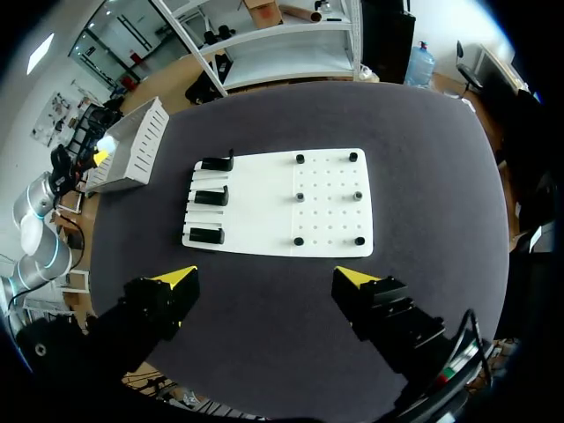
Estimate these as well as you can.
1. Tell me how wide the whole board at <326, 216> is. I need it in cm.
Somewhere near 15.8 cm.
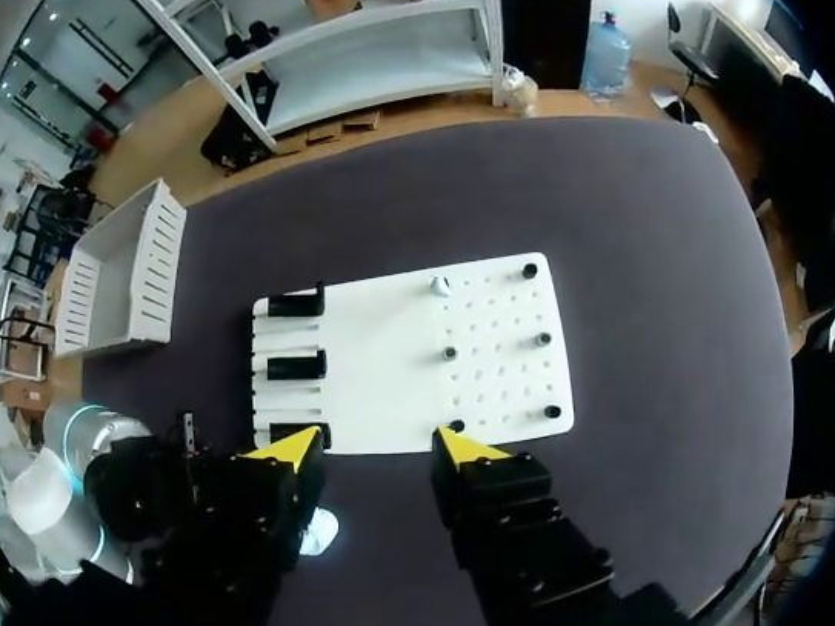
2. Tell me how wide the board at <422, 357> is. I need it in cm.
Somewhere near 15.9 cm.
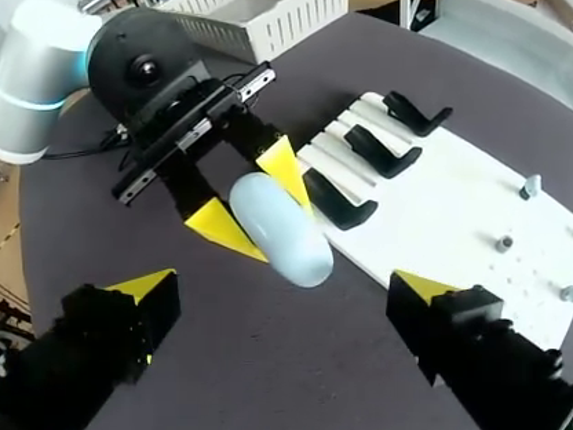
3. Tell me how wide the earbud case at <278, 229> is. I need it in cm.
Somewhere near 2.3 cm.
